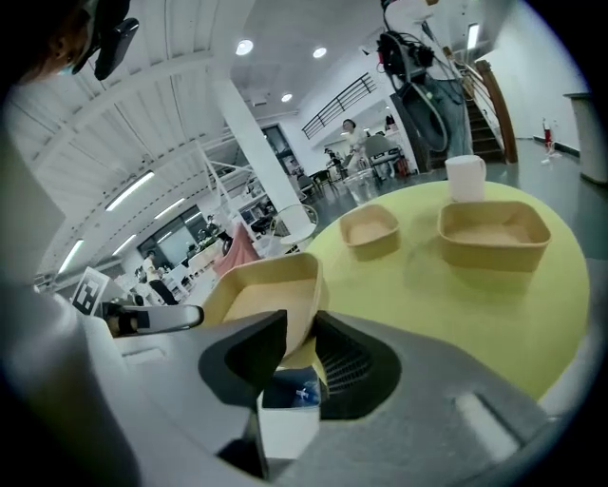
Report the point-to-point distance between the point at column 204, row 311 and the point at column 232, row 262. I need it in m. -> 1.73
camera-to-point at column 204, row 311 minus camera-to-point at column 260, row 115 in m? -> -5.33
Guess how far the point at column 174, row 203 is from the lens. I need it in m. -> 3.71
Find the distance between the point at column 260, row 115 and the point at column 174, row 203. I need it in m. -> 5.54
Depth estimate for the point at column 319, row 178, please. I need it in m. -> 3.75
